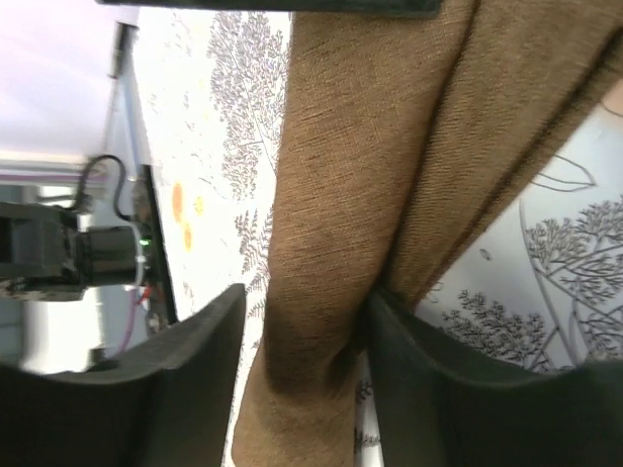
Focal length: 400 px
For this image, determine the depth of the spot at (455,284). 4.9 inches
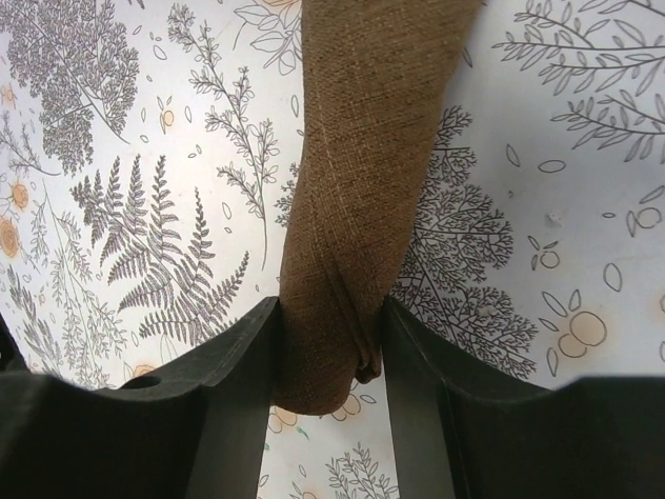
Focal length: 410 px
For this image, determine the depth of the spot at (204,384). 2.8 inches
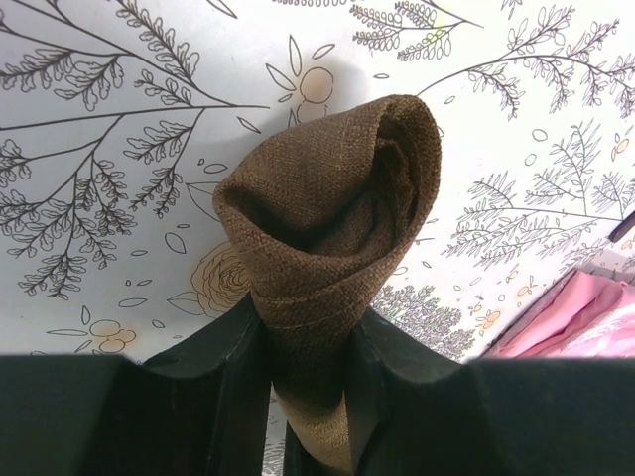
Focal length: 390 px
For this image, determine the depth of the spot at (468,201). 6.6 inches
